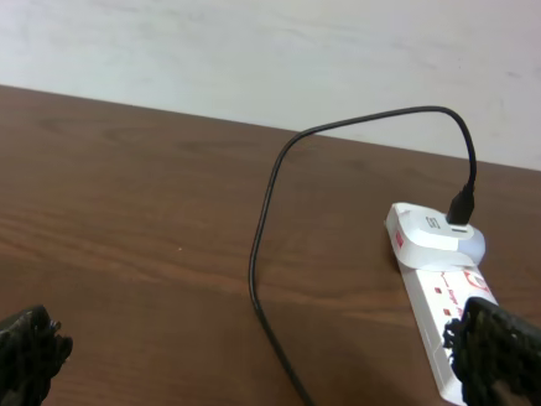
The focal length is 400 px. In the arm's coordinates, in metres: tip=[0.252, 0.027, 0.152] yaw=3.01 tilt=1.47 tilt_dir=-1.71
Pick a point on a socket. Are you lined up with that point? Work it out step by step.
Socket: pixel (451, 307)
Where the gripper would land if lowered vertically: below the picture
Offset right in the picture ≈ 0.166 m
Offset up in the picture ≈ 0.155 m
Picture right, in the arm's axes = (cos(yaw), sin(yaw)) = (cos(3.01), sin(3.01)) = (-0.991, 0.131)
Picture up, in the arm's axes = (-sin(yaw), cos(yaw)) = (-0.131, -0.991)
Move = offset right × picture right + offset up × picture up = 0.166 × (-0.991, 0.131) + 0.155 × (-0.131, -0.991) = (-0.185, -0.132) m
Goal = tip + move = (0.252, 0.027) + (-0.185, -0.132) = (0.067, -0.105) m
Length of the move = √((-0.185)² + (-0.132)²) = 0.227 m
Lined up (within 0.02 m)? 0.227 ≥ 0.02, so no
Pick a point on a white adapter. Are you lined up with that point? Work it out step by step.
White adapter: pixel (425, 230)
Where the gripper would land if lowered vertically: below the picture
Offset right in the picture ≈ 0.156 m
Offset up in the picture ≈ 0.209 m
Picture right, in the arm's axes = (cos(yaw), sin(yaw)) = (cos(3.01), sin(3.01)) = (-0.991, 0.131)
Picture up, in the arm's axes = (-sin(yaw), cos(yaw)) = (-0.131, -0.991)
Move = offset right × picture right + offset up × picture up = 0.156 × (-0.991, 0.131) + 0.209 × (-0.131, -0.991) = (-0.182, -0.187) m
Goal = tip + move = (0.252, 0.027) + (-0.182, -0.187) = (0.070, -0.160) m
Length of the move = √((-0.182)² + (-0.187)²) = 0.261 m
Lined up (within 0.02 m)? 0.261 ≥ 0.02, so no
